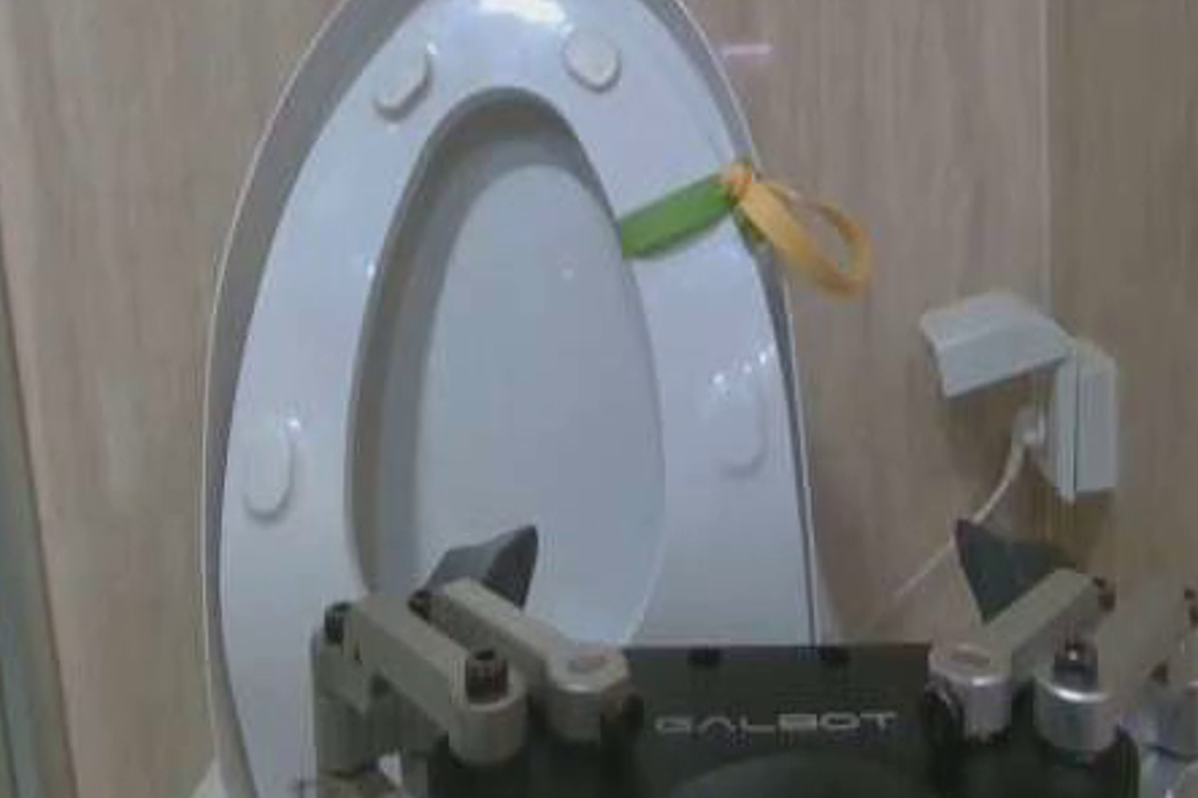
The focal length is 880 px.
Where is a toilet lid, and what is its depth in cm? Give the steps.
Pixel: (447, 366)
Endpoints: (208, 389), (788, 342)
Apparent span = √((788 − 208)² + (389 − 342)²) = 582 px
Real span ≈ 37.1 cm
Distance = focal length × real span / apparent span = 880 × 37.1 / 582 = 56.1 cm
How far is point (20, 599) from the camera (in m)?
0.917
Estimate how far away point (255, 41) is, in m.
0.874
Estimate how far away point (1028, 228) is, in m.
0.908
